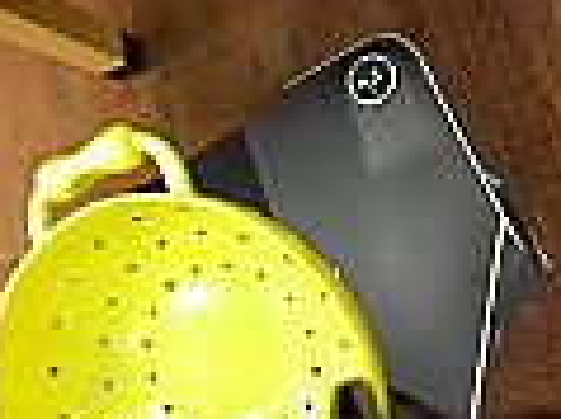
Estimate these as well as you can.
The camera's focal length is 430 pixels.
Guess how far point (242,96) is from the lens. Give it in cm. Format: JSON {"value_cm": 85}
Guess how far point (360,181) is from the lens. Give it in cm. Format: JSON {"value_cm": 46}
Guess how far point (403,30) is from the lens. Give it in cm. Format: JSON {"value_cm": 70}
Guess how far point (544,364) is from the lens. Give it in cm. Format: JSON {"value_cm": 62}
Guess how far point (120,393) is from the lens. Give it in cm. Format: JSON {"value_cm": 16}
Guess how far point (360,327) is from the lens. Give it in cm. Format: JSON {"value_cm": 15}
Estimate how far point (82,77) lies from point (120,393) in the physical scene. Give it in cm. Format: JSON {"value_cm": 105}
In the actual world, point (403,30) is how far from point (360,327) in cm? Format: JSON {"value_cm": 67}
